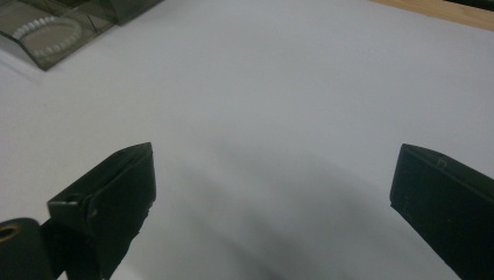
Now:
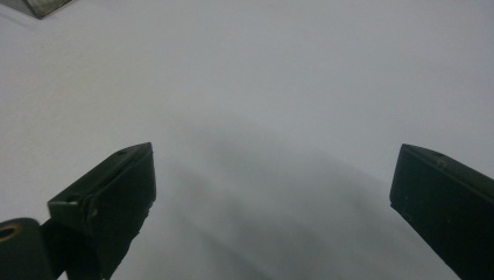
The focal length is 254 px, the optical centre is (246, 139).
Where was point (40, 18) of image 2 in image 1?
[45, 69]
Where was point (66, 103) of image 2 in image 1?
[64, 173]
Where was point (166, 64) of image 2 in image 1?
[169, 126]
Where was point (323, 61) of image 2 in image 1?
[337, 124]
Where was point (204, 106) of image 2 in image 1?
[208, 180]
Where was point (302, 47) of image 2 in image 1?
[314, 106]
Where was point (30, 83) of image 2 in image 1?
[30, 148]
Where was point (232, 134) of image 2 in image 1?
[238, 217]
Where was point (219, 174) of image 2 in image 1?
[222, 270]
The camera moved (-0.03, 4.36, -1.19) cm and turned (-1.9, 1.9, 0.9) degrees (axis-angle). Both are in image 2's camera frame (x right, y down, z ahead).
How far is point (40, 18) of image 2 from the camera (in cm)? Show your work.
Same point in image 1: (45, 69)
Lens distortion: small
Corrected for the turn = (45, 69) rotated by (1.9, -1.9, -0.9) degrees = (28, 61)
Shift in y = 61 − 18 = 43 px
Pixels from centre = 61 − 139 = -78 px
Depth = (focal length × move down − pixels from centre × move ahead) ÷ shift = (254 × 4.36 − (-78) × (-1.19)) ÷ 43 = (1107.44 − 92.82) ÷ 43 = 1014.62 ÷ 43 = 23.6 cm
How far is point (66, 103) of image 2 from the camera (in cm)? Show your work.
Same point in image 1: (64, 173)
Lens distortion: small
Corrected for the turn = (64, 173) rotated by (1.9, -1.9, -0.9) degrees = (52, 168)
Shift in y = 168 − 103 = 65 px
Pixels from centre = 168 − 139 = 29 px
Depth = (focal length × move down − pixels from centre × move ahead) ÷ shift = (254 × 4.36 − 29 × (-1.19)) ÷ 65 = (1107.44 − (-34.51)) ÷ 65 = 1141.95 ÷ 65 = 17.6 cm
